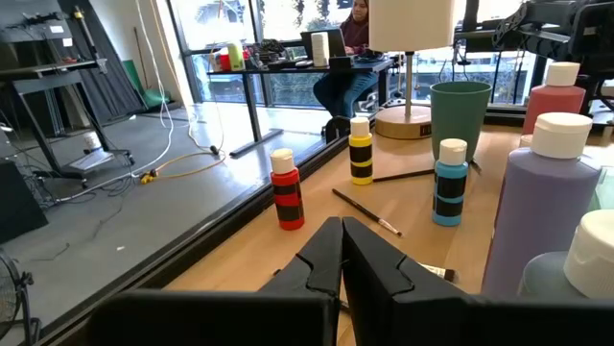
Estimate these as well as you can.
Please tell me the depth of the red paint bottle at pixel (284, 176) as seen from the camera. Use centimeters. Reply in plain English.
Seen from the camera, the red paint bottle at pixel (284, 176) lies at a depth of 36.1 cm.
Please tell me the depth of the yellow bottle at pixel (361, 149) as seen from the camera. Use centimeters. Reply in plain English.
Seen from the camera, the yellow bottle at pixel (361, 149) lies at a depth of 45.1 cm.
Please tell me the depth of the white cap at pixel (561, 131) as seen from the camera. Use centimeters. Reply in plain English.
Seen from the camera, the white cap at pixel (561, 131) lies at a depth of 18.2 cm.
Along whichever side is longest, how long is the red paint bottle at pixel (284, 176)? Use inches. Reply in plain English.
Measured along its longest side, the red paint bottle at pixel (284, 176) is about 4.1 in.
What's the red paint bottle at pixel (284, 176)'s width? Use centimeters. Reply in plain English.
The red paint bottle at pixel (284, 176) measures 3.1 cm across.
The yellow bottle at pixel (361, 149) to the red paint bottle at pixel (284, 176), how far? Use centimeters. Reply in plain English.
The estimated distance from the red paint bottle at pixel (284, 176) to the yellow bottle at pixel (361, 149) is 14.3 cm.
